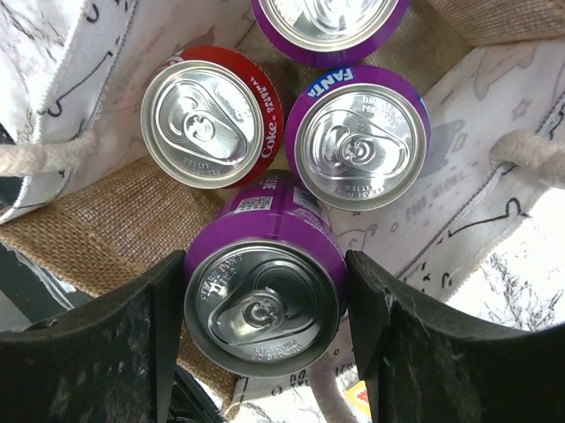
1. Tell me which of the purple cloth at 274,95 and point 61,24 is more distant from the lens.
Can't see any purple cloth
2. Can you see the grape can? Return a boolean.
True
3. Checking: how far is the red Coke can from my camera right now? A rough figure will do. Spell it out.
Fourteen centimetres
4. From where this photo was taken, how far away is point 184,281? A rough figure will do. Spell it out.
Thirteen centimetres
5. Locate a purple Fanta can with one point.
357,145
